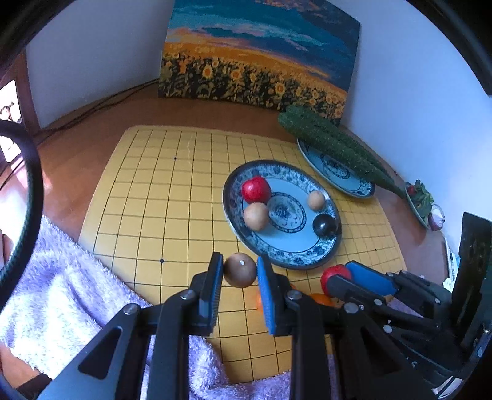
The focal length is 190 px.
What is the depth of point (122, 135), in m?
0.238
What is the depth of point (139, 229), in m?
0.163
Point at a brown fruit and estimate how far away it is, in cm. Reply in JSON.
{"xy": [240, 270], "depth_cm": 11.4}
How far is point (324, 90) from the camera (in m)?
0.388
